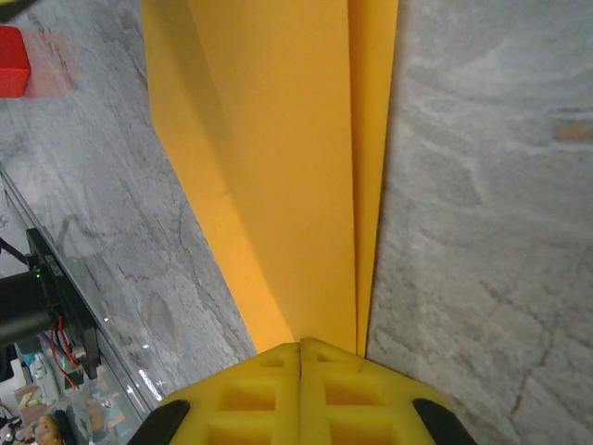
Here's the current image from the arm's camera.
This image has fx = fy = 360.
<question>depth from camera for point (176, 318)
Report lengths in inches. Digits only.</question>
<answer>6.3</answer>
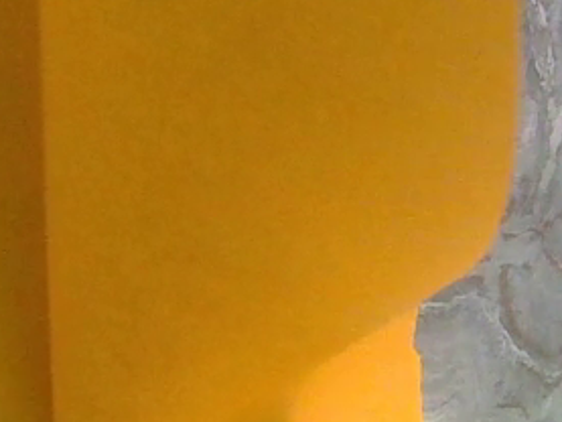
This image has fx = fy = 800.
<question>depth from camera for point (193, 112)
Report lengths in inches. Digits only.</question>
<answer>2.7</answer>
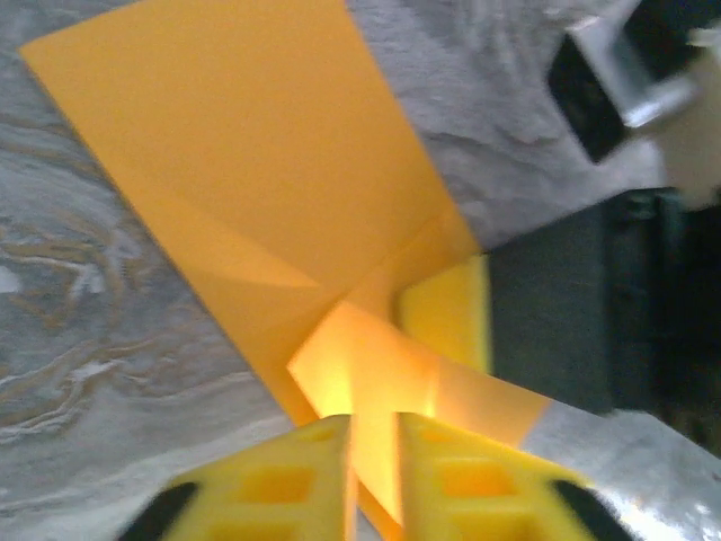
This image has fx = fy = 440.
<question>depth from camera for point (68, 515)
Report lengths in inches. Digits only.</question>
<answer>4.3</answer>
